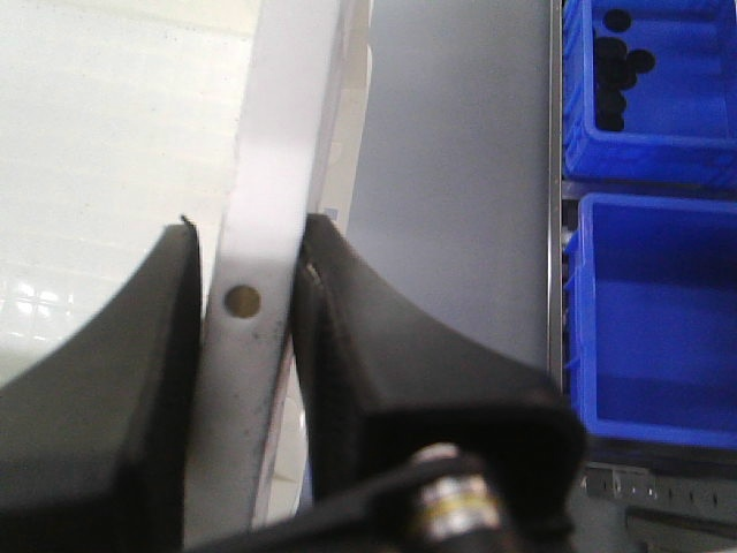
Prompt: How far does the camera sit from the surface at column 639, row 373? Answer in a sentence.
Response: The camera is separated from the surface at column 639, row 373 by 86.6 cm.

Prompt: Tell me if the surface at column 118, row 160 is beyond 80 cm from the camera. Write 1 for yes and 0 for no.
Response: 0

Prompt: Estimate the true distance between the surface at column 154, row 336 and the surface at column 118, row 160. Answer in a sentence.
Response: The direct distance between the surface at column 154, row 336 and the surface at column 118, row 160 works out to 27.0 cm.

